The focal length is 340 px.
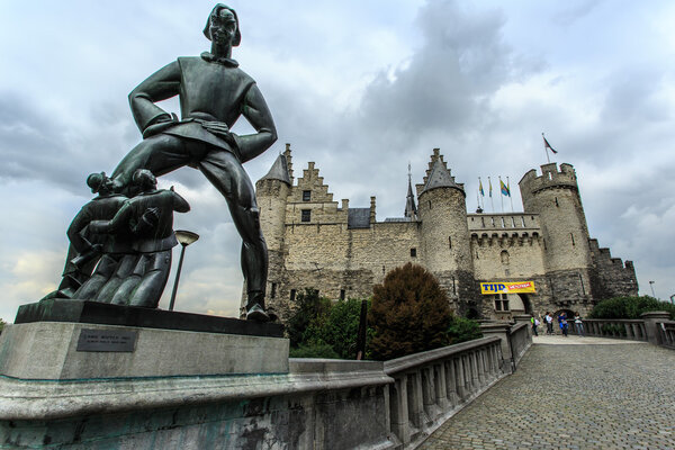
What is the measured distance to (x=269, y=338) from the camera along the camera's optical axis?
217 centimetres

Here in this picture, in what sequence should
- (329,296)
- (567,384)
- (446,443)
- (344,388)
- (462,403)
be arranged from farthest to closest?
1. (329,296)
2. (567,384)
3. (462,403)
4. (446,443)
5. (344,388)

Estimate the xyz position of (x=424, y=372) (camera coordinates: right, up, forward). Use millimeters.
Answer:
(1100, -1866, 4230)

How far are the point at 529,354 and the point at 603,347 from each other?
4.13 m

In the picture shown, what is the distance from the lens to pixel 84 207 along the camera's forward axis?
1991 mm

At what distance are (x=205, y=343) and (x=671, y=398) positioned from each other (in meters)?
7.16

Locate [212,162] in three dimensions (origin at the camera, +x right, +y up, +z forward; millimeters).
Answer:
(-914, 455, 2445)

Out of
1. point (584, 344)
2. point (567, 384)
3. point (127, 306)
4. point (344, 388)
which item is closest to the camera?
point (127, 306)

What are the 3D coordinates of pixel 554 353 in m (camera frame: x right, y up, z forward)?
(7.12, -4.23, 11.02)

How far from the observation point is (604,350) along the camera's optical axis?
11.7 metres

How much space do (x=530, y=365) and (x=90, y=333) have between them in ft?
33.8

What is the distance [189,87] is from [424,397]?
428 centimetres

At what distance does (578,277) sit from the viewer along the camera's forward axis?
26484 mm

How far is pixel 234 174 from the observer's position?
7.99ft

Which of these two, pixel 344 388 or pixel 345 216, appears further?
pixel 345 216

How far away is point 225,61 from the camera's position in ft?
9.03

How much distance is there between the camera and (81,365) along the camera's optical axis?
134 centimetres

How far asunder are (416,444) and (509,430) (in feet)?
4.13

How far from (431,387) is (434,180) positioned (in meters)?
26.9

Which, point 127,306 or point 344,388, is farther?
point 344,388

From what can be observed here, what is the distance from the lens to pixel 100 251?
1.98 metres

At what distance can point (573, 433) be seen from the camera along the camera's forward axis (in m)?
3.71

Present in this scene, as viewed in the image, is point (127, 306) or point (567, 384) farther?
point (567, 384)
